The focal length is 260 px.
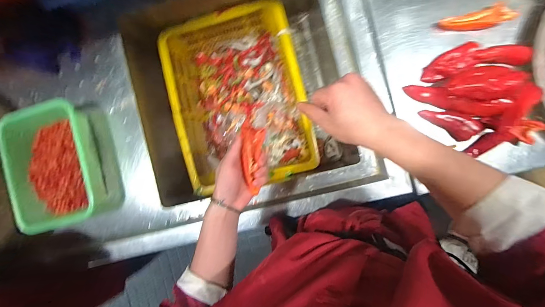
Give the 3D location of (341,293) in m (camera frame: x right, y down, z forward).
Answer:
(0.072, 0.146, 0.268)

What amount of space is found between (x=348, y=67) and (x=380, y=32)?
9.8 cm

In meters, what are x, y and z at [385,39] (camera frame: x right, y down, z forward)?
(0.248, -0.250, 0.559)

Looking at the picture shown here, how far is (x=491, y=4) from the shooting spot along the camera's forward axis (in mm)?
535

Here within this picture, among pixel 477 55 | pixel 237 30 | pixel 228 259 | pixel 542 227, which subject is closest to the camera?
pixel 542 227

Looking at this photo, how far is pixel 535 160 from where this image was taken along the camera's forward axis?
54.4cm

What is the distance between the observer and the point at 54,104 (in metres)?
0.674

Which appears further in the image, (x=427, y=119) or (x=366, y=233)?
(x=427, y=119)

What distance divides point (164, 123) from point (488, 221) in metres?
0.771

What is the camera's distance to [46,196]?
1.966 ft

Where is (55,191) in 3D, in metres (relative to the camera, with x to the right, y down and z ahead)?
(-0.517, 0.090, 0.609)

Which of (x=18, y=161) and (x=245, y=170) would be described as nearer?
(x=245, y=170)

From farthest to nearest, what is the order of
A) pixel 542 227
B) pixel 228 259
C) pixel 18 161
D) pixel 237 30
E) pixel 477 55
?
1. pixel 237 30
2. pixel 18 161
3. pixel 477 55
4. pixel 228 259
5. pixel 542 227

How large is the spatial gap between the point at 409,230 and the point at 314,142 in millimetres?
325

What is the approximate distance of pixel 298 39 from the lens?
816 mm

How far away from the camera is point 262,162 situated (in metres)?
0.425

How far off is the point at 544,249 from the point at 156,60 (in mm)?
848

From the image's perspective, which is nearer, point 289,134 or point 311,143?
point 311,143

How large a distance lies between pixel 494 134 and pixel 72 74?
963 millimetres

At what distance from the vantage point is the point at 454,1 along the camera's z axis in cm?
53.8

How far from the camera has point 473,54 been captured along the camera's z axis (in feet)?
1.705

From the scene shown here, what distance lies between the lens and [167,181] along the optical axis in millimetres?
792

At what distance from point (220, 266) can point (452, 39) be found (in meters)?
0.632
